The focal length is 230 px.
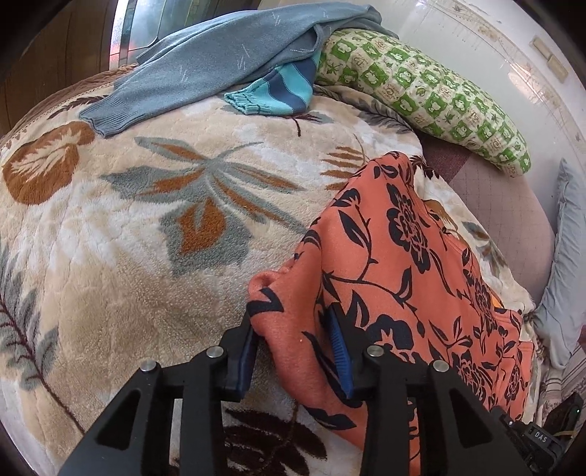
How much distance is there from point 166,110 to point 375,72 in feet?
1.107

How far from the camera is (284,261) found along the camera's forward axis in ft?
0.491

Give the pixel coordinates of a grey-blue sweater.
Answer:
(220, 62)

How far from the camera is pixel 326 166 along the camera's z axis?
0.228 meters

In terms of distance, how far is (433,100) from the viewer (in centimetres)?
27.3

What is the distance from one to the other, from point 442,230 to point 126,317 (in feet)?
1.000

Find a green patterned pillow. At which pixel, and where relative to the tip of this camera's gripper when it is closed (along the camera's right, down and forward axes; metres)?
(432,99), offset (0.251, -0.307, 0.142)

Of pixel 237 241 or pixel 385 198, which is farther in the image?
pixel 385 198

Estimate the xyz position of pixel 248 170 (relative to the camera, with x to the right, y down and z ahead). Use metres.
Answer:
(-0.037, -0.070, 0.182)

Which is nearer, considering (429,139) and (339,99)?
(339,99)

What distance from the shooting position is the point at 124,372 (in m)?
0.073

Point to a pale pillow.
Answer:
(564, 264)

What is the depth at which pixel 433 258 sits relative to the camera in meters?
0.176

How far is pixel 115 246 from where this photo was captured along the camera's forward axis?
0.098m

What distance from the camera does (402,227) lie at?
16.2 cm

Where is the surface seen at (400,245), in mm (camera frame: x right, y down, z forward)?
(80, -5, 153)

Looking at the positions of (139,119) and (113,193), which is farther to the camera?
(139,119)

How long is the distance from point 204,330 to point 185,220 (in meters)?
0.070

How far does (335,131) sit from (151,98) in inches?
9.79

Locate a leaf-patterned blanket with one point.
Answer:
(147,227)

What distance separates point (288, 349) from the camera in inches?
3.20
